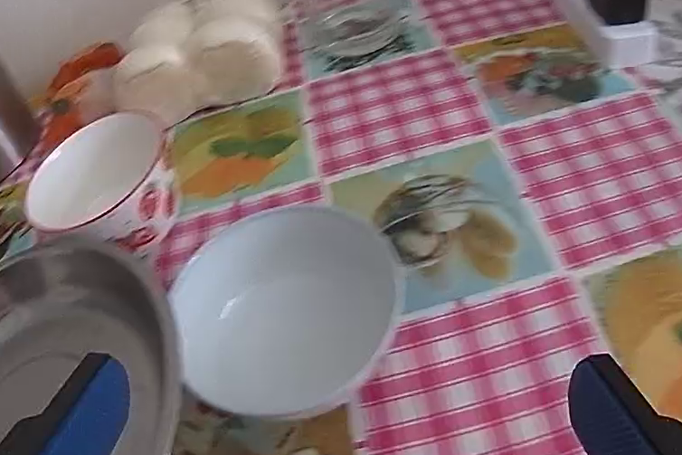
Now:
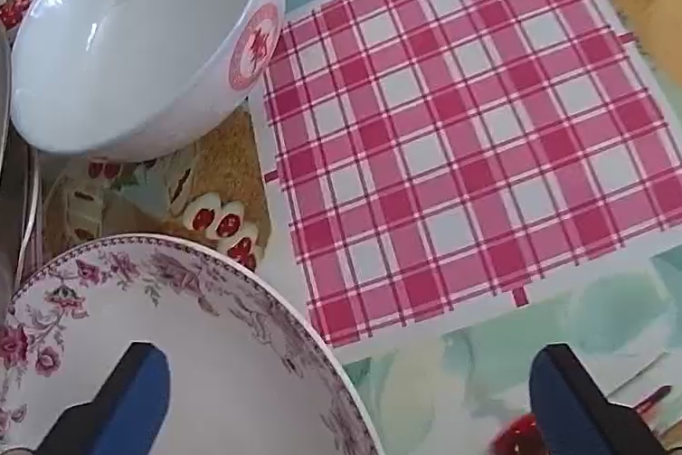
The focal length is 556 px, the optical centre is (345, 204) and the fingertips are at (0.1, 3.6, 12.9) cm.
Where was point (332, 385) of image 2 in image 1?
out of view
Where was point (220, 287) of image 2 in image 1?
out of view
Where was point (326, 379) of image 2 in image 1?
out of view
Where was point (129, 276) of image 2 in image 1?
out of view
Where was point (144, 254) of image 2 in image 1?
out of view
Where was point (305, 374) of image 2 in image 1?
out of view
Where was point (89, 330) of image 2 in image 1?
out of view
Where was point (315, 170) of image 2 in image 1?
[396, 445]
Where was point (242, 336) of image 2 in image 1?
out of view
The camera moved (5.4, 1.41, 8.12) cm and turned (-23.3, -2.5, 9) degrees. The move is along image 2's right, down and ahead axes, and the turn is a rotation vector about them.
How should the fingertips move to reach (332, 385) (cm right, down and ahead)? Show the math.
In image 1: out of view, so can't triangulate
Depth by eye ≈ 13.4 cm
Right of the camera = (x − centre x) × depth ÷ focal length = (332 − 345) × 13.4 ÷ 556 = -0.3 cm
Down from the camera = (y − centre y) × depth ÷ focal length = (385 − 204) × 13.4 ÷ 556 = 4.4 cm
From the fingertips = (right, down, depth) − fingertips = (-0.3, 4.4, 13.4) − (0.1, 3.6, 12.9) = (-0.4, 0.8, 0.5) cm
Is that point where the fingertips would close? yes
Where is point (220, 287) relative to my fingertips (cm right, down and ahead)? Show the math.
In image 1: out of view, so can't triangulate
Depth by eye ≈ 15.8 cm
Right of the camera = (x − centre x) × depth ÷ focal length = (220 − 345) × 15.8 ÷ 556 = -3.6 cm
Down from the camera = (y − centre y) × depth ÷ focal length = (287 − 204) × 15.8 ÷ 556 = 2.4 cm
From the fingertips = (right, down, depth) − fingertips = (-3.6, 2.4, 15.8) − (0.1, 3.6, 12.9) = (-3.7, -1.2, 2.9) cm
Is that point where the fingertips would close? no
